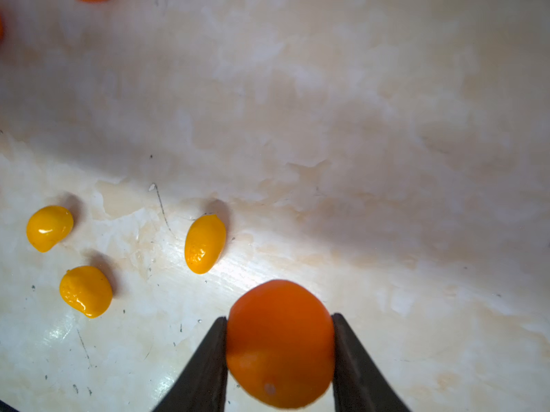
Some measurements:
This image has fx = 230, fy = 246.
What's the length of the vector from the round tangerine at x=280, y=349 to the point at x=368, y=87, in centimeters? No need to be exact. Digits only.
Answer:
14
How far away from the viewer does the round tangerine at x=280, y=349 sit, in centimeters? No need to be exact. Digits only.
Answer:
8
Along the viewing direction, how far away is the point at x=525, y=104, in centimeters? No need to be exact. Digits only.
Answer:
13
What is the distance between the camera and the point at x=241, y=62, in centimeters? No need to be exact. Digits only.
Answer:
15
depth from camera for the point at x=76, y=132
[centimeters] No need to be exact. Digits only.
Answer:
18
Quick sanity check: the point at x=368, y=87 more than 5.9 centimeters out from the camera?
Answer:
yep
